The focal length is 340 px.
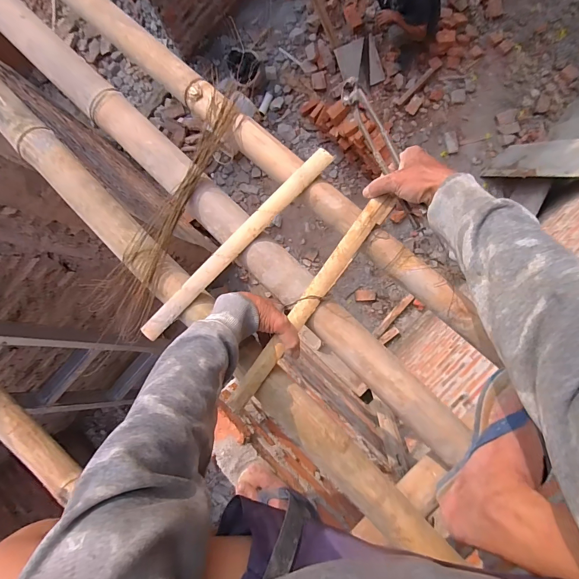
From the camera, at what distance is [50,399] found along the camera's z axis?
60.95 inches

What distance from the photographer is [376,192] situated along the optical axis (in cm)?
50.4

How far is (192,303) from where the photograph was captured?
54.4 cm

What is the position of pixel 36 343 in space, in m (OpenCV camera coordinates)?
(-0.939, 0.201, 1.265)

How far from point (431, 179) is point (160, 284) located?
1.391ft

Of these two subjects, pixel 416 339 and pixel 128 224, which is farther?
pixel 416 339

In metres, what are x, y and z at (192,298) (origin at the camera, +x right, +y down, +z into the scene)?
(-0.154, 0.015, 0.539)

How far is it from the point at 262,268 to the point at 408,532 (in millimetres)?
447

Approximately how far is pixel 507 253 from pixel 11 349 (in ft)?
6.55

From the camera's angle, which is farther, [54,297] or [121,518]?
[54,297]

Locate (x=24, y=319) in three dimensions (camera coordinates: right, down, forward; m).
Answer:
(-1.147, 0.130, 1.477)

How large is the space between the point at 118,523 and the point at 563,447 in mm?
325

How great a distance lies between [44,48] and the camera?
23.50 inches

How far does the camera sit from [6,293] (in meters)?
1.28

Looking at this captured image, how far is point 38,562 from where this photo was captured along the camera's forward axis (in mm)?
241

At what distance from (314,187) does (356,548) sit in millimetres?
482

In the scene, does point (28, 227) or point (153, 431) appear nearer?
point (153, 431)

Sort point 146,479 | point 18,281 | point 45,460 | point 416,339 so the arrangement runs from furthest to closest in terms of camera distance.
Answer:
point 416,339 → point 18,281 → point 45,460 → point 146,479

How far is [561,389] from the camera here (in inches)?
9.57

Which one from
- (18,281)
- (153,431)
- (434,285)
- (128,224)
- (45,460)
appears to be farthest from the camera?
(18,281)

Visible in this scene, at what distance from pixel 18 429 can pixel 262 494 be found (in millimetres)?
519

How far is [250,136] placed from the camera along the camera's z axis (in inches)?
21.38

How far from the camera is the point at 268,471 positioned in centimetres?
64.2
